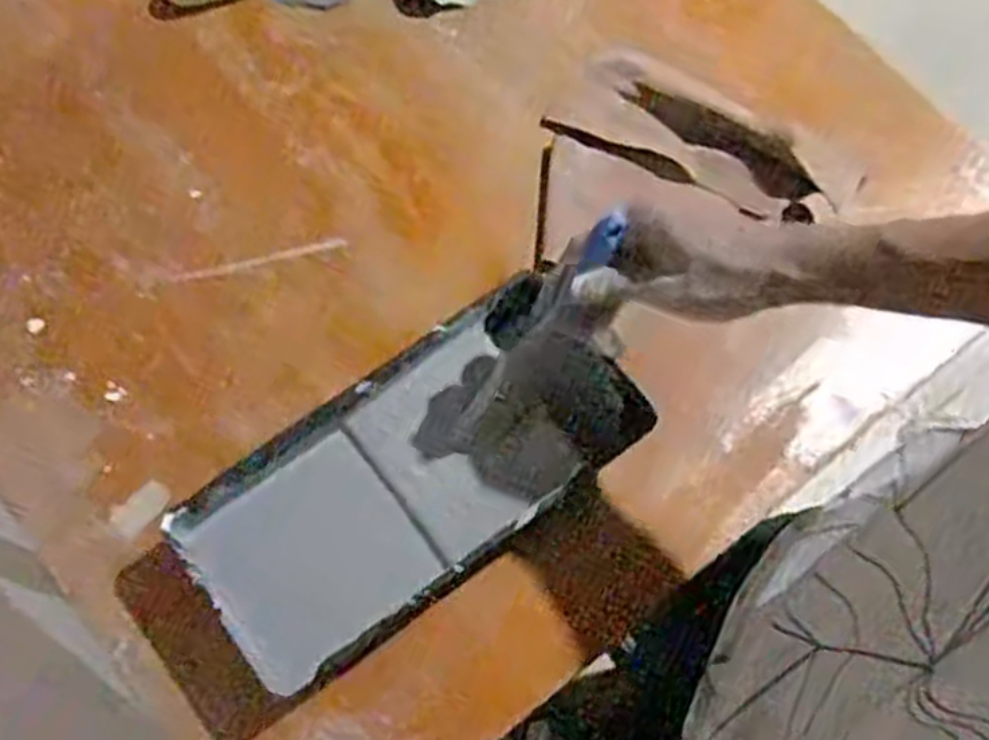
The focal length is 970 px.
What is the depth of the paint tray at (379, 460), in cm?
69.2
